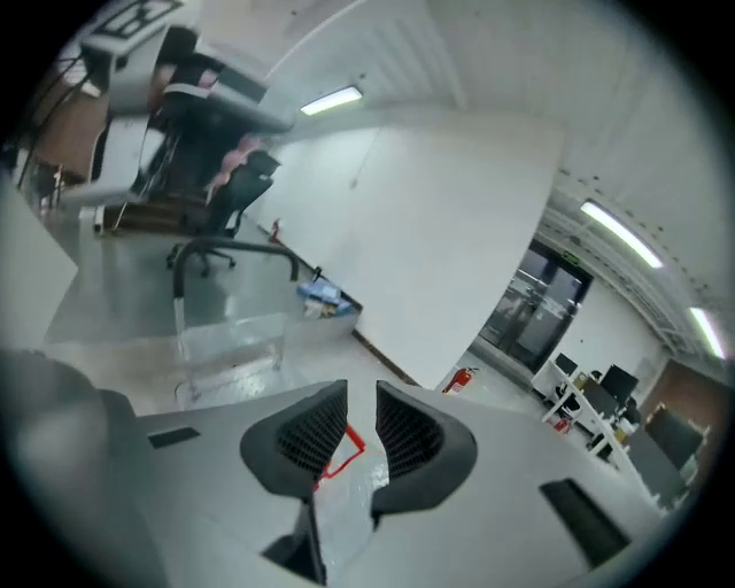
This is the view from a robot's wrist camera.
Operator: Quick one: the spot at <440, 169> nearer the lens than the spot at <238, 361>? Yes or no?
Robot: No
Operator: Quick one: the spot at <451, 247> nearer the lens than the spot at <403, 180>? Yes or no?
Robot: Yes
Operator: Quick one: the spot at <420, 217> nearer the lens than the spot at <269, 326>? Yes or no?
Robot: No
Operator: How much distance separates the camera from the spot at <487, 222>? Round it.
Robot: The photo places the spot at <487, 222> at a depth of 113 centimetres.
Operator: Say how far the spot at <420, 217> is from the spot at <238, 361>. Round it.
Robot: The 3D distance between the spot at <420, 217> and the spot at <238, 361> comes to 182 centimetres.
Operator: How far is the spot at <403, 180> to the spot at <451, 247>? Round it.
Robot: The distance separating the spot at <403, 180> and the spot at <451, 247> is roughly 85 centimetres.
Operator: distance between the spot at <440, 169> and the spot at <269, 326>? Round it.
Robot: The actual distance between the spot at <440, 169> and the spot at <269, 326> is close to 181 centimetres.
